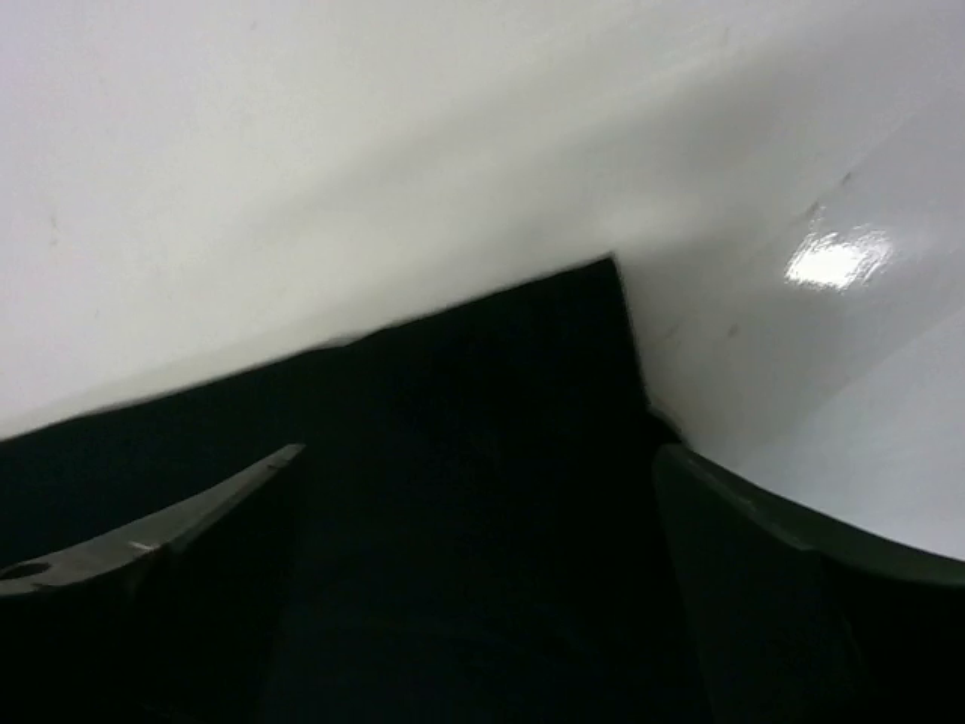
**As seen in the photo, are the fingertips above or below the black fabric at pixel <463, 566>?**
above

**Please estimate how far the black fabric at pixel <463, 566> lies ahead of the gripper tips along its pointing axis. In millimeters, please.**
approx. 10 mm

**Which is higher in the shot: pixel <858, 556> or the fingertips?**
the fingertips

